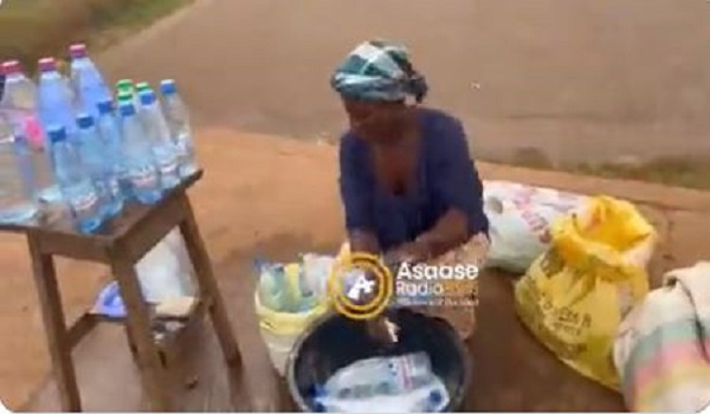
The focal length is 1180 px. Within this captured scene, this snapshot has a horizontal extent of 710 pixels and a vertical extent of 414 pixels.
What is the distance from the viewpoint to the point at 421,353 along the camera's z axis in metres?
2.31

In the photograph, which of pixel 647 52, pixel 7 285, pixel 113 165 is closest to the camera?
pixel 113 165

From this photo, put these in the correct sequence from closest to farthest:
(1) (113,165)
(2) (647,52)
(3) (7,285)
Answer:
1. (1) (113,165)
2. (3) (7,285)
3. (2) (647,52)

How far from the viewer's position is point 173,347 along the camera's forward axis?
2547 mm

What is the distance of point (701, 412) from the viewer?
2084mm

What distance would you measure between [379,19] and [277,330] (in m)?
2.35

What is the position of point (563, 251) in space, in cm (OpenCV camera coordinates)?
(44, 9, 246)

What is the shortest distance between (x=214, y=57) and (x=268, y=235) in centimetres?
149

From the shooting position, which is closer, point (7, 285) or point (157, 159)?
point (157, 159)

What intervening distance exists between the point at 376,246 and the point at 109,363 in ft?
2.26

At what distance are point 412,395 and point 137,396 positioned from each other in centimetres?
63

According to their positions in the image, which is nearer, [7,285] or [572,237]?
[572,237]

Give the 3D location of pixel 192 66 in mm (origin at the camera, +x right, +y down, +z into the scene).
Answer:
(-591, -509, 4273)

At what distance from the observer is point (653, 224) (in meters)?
2.92

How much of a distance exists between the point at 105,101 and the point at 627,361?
1106 millimetres

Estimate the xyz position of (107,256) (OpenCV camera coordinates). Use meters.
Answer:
(-0.45, 0.09, 2.12)

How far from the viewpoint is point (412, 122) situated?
2.30m

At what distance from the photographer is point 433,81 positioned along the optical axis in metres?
4.04

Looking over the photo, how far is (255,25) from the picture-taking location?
4578 millimetres

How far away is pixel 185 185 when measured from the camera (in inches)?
89.0

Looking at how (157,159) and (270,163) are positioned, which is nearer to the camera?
(157,159)

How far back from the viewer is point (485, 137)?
364 cm

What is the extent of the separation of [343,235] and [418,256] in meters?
0.67
